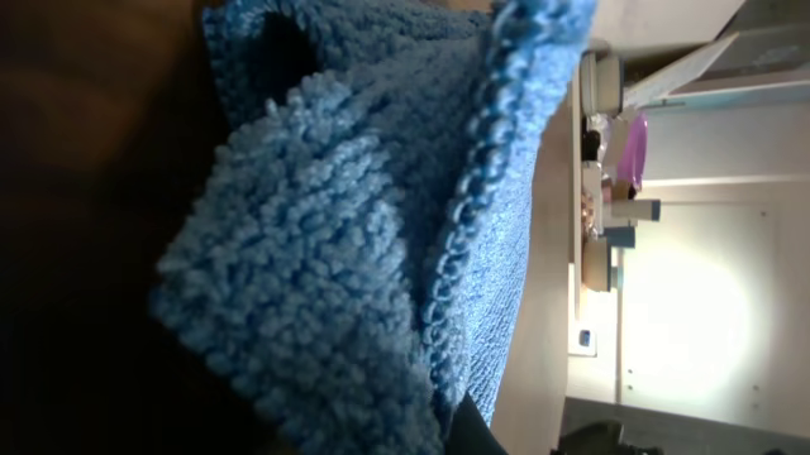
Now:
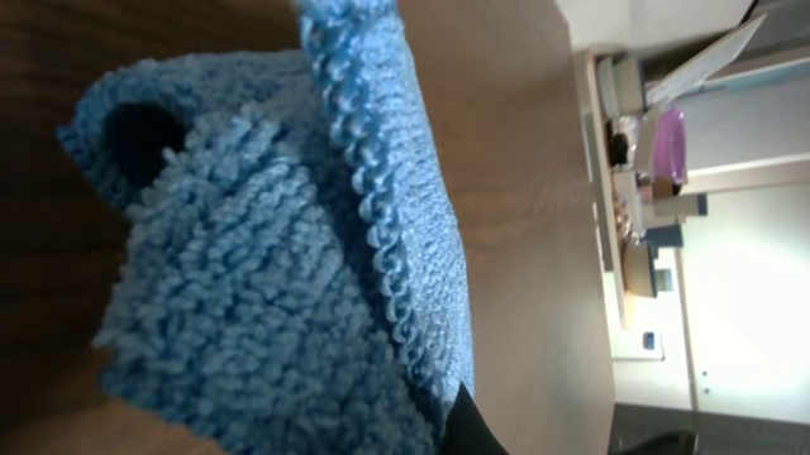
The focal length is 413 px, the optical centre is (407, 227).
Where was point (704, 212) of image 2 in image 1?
[656, 218]
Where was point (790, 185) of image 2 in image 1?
[728, 204]
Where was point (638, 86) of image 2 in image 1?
[617, 86]
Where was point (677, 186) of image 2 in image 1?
[634, 191]
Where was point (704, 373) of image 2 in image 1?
[629, 371]
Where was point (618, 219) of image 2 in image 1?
[583, 212]
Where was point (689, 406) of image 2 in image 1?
[613, 400]
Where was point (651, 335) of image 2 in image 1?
[587, 333]
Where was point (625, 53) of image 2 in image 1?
[608, 52]
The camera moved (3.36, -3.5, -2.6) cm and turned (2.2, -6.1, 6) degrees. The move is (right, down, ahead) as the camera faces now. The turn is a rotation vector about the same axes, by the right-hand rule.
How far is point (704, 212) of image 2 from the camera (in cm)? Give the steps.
In image 1: (656, 218)
Lens distortion: small
Without the rotation = (656, 218) rotated by (-2.2, 6.1, -6) degrees = (718, 203)
Shift in x = 718 - 704 = 14 px
Pixels from centre = 718 - 407 = 311 px
Depth = (focal length · move right - pixels from centre · move ahead) / shift = (413 · 3.36 - 311 · (-2.6)) / 14 = (1387.68 - (-808.6)) / 14 = 2196.28 / 14 = 156.9 cm
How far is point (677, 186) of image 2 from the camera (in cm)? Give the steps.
In image 1: (634, 191)
Lens distortion: small
Without the rotation = (634, 191) rotated by (-2.2, 6.1, -6) degrees = (689, 178)
Shift in x = 689 - 677 = 12 px
Pixels from centre = 689 - 407 = 282 px
Depth = (focal length · move right - pixels from centre · move ahead) / shift = (413 · 3.36 - 282 · (-2.6)) / 12 = (1387.68 - (-733.2)) / 12 = 2120.88 / 12 = 176.7 cm
